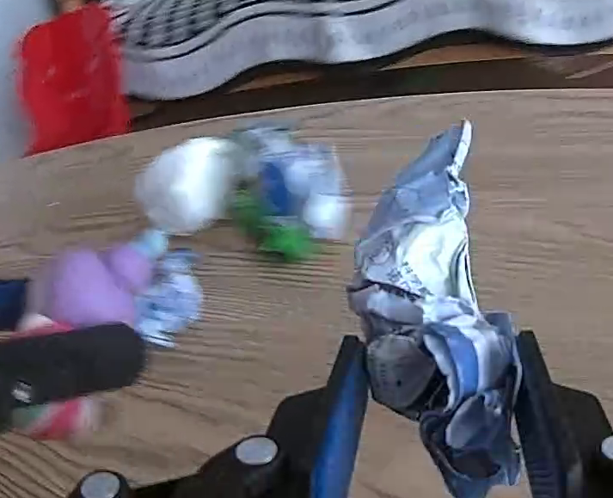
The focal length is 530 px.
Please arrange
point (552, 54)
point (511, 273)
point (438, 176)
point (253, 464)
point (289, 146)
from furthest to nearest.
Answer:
1. point (552, 54)
2. point (289, 146)
3. point (511, 273)
4. point (438, 176)
5. point (253, 464)

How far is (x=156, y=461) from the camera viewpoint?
0.275 m

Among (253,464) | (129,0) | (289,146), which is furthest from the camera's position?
(129,0)

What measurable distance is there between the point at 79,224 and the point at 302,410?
48.0cm

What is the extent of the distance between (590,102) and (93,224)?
0.492 metres

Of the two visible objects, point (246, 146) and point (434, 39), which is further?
point (434, 39)

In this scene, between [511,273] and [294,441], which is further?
[511,273]

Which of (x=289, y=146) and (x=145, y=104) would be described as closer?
(x=289, y=146)

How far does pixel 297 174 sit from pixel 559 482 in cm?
32.2

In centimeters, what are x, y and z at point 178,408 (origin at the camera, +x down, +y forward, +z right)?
(9.4, 30.0, -8.0)

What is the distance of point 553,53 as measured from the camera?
889mm

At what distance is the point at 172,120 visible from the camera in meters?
1.226

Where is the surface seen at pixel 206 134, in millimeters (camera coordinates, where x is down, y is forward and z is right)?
(-124, 573, -114)

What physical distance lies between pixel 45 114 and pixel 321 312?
1.148 meters

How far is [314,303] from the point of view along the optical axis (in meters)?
0.334

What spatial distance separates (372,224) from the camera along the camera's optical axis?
5.32 inches

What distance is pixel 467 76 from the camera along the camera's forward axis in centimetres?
128.2

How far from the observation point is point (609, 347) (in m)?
0.243

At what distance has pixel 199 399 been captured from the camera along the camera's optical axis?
0.987 ft

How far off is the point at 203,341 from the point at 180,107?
3.190 ft

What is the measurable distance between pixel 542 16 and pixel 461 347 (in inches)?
38.13

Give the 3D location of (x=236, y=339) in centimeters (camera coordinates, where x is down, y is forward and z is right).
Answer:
(5.6, 33.0, -4.6)

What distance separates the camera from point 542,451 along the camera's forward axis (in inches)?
2.99
